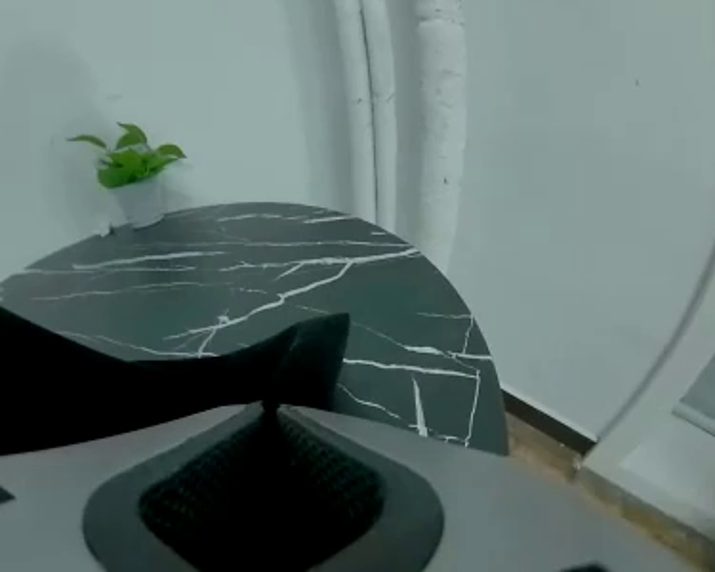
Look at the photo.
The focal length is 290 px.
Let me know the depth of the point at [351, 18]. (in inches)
17.4 in
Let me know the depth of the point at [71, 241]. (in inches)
16.8 in
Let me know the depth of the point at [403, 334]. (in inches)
9.0 in
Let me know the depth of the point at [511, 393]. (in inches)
35.9 in
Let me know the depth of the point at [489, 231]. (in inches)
25.9 in
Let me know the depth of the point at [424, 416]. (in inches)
6.6 in
